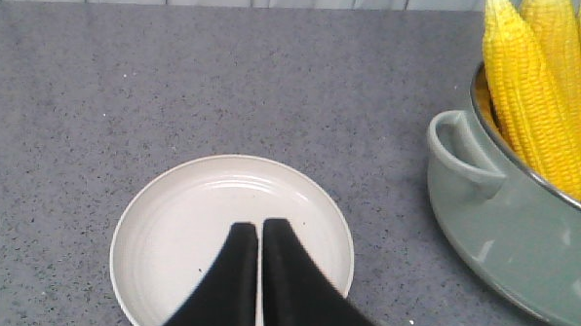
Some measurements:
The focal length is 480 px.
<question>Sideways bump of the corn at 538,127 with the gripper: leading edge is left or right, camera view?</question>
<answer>right</answer>
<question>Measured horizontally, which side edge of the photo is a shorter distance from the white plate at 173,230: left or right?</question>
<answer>left</answer>
